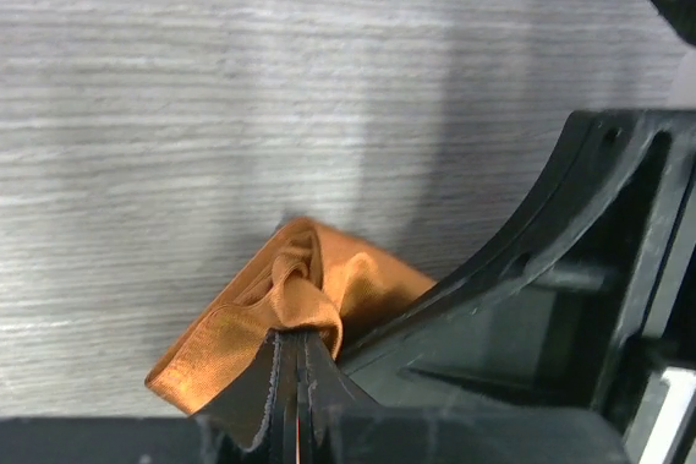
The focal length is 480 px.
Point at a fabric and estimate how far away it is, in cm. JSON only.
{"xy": [317, 278], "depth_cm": 14.3}
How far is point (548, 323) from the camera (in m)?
0.125
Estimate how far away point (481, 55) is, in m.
0.160
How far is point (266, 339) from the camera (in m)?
0.136
